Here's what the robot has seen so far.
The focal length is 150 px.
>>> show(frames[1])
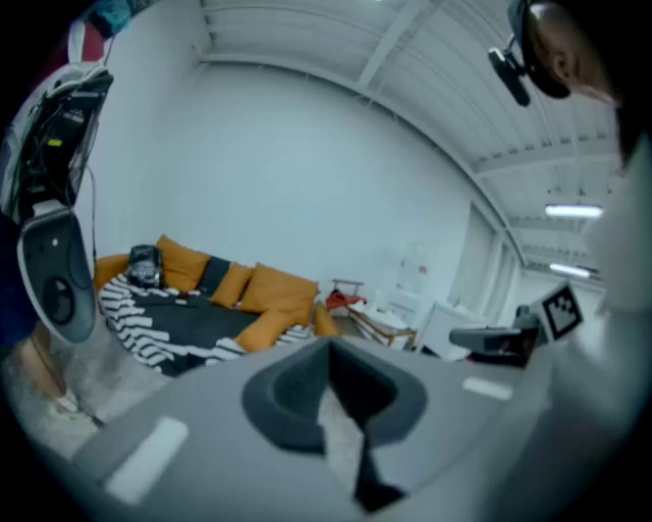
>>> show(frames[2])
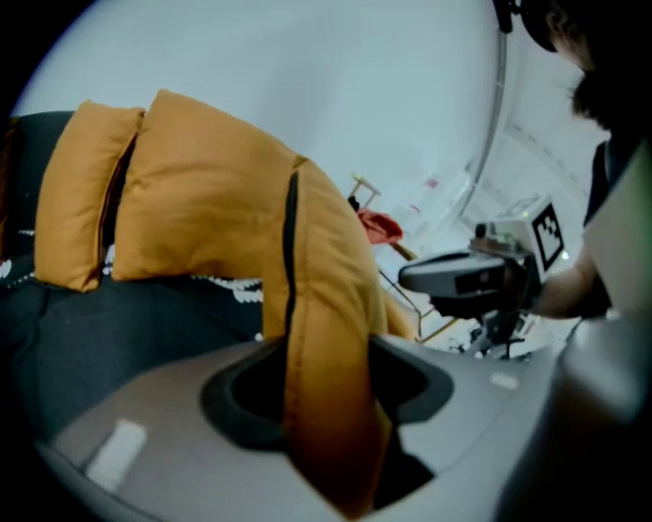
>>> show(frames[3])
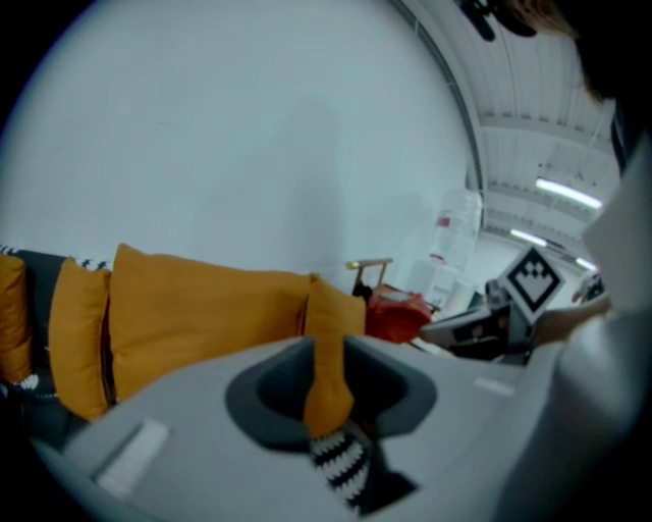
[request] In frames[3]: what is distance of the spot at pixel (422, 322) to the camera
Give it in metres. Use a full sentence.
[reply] The z-distance from the camera to the spot at pixel (422, 322) is 0.34 metres.
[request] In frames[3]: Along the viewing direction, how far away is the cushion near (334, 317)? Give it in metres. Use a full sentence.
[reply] Relative to the camera, the cushion near (334, 317) sits at a depth of 0.29 metres.
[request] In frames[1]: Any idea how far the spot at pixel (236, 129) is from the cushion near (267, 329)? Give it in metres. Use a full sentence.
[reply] distance from the spot at pixel (236, 129) to the cushion near (267, 329) is roughly 1.64 metres
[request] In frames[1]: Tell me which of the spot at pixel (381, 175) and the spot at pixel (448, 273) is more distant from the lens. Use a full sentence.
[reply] Comparing how far the spot at pixel (381, 175) and the spot at pixel (448, 273) are from the camera, the farther is the spot at pixel (448, 273).
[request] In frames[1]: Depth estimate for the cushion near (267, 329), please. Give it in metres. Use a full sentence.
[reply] The cushion near (267, 329) has a depth from the camera of 0.75 metres.
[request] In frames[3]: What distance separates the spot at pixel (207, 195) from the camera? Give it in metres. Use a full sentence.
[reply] Along the camera's viewing axis, the spot at pixel (207, 195) is 0.29 metres out.
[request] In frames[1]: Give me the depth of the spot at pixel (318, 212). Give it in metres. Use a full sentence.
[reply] In camera coordinates, the spot at pixel (318, 212) has a depth of 1.28 metres.
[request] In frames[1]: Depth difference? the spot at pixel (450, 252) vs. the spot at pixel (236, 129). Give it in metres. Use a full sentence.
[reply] The range offset of the spot at pixel (450, 252) beyond the spot at pixel (236, 129) is 0.67 metres.
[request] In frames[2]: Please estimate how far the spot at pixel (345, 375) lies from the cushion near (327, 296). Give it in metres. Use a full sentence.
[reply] The straight-line distance between the spot at pixel (345, 375) and the cushion near (327, 296) is 0.05 metres.
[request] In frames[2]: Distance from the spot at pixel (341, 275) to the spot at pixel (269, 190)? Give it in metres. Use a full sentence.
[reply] The segment joining the spot at pixel (269, 190) and the spot at pixel (341, 275) has a length of 0.32 metres.
